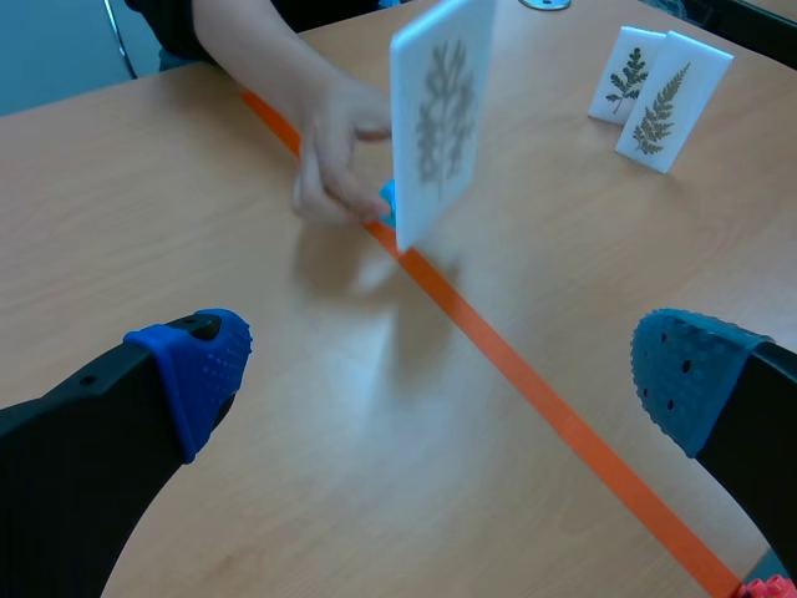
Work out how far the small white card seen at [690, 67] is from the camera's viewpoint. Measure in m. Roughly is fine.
0.41 metres
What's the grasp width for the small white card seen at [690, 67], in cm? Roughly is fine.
6 centimetres
